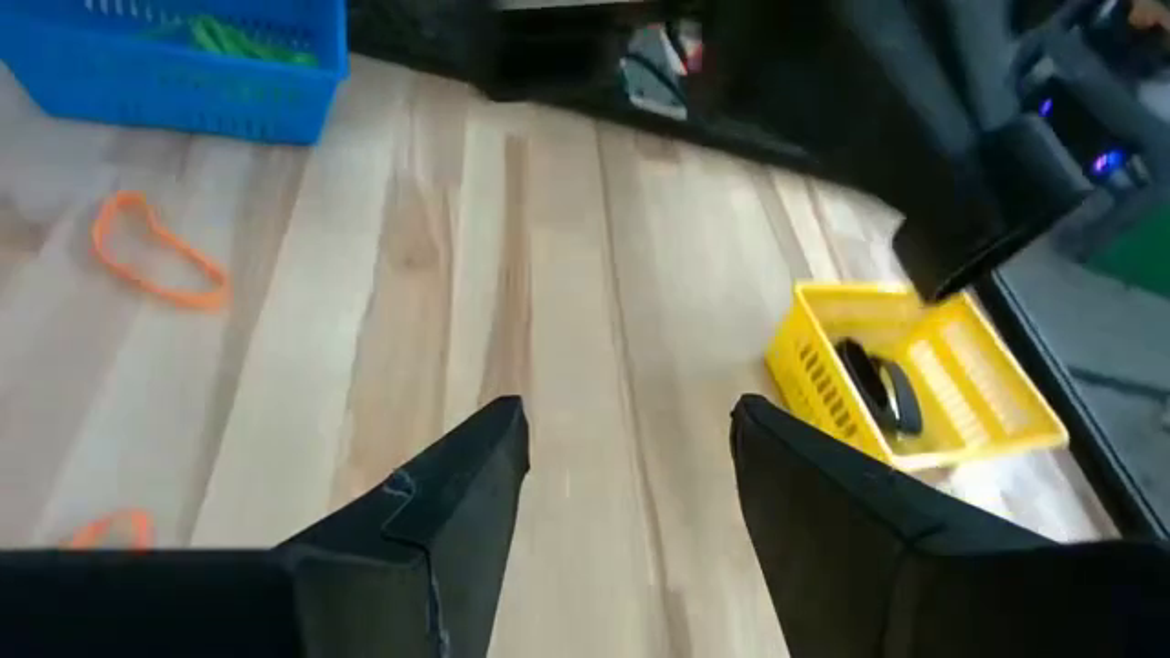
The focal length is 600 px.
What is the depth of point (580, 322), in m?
0.34
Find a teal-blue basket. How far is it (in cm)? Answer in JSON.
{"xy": [99, 72], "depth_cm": 27.7}
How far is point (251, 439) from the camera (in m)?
0.24
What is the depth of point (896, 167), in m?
0.13
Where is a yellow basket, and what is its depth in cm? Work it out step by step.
Pixel: (989, 419)
Edges: (771, 371), (1032, 384)
Apparent span = sqrt((1032 - 771)^2 + (384 - 371)^2) = 261 px
Real span: about 15.9 cm
Distance = focal length * real span / apparent span = 600 * 15.9 / 261 = 36.6 cm
